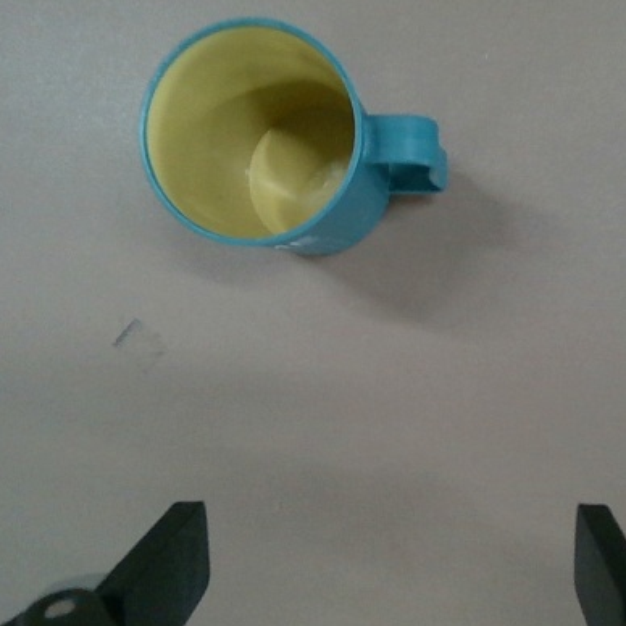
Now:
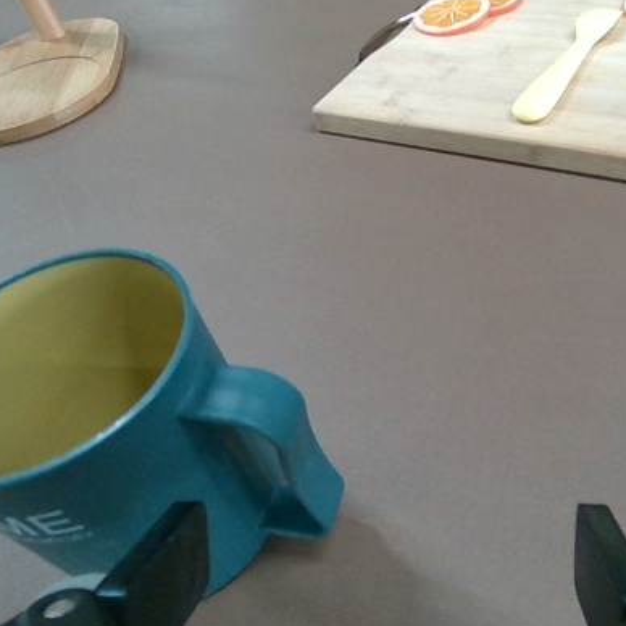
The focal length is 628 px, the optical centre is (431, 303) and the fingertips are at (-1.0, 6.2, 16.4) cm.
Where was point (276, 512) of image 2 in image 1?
[398, 180]
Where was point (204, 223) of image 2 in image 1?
out of view
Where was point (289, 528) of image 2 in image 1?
[410, 189]
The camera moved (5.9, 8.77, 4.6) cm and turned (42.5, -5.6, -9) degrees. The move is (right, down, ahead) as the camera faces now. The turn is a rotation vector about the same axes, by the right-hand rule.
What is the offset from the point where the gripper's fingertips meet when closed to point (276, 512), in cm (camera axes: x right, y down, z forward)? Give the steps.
Match in image 1: (398, 180)
Lens distortion: small
Corrected for the turn = (398, 180) rotated by (-42.5, 5.6, 9) degrees = (442, 686)
Disparity in y = 686 - 512 = 174 px
Pixels from centre = 686 - 303 = 383 px
Depth = (focal length · move down - pixels from centre · move ahead) / disparity = (628 · 8.77 - 383 · 4.6) / 174 = (5507.56 - 1761.8) / 174 = 3745.76 / 174 = 21.5 cm
Right of the camera = (x - centre x) · depth / focal length = (276 - 431) · 21.5 / 628 = -5.3 cm
Down from the camera = (y - centre y) · depth / focal length = (512 - 303) · 21.5 / 628 = 7.2 cm
From the fingertips = (right, down, depth) - fingertips = (-5.3, 7.2, 21.5) - (-1.0, 6.2, 16.4) = (-4.3, 1.0, 5.1) cm
If I closed now, would that point be between the fingertips? no
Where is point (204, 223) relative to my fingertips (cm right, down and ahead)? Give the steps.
Match in image 1: out of view, so can't triangulate
Depth ≈ 36.4 cm
Right of the camera = (x - centre x) · depth / focal length = (204 - 431) · 36.4 / 628 = -13.2 cm
Down from the camera = (y - centre y) · depth / focal length = (223 - 303) · 36.4 / 628 = -4.6 cm
From the fingertips = (right, down, depth) - fingertips = (-13.2, -4.6, 36.4) - (-1.0, 6.2, 16.4) = (-12.2, -10.8, 20.0) cm
If I closed now, would that point be between the fingertips? no
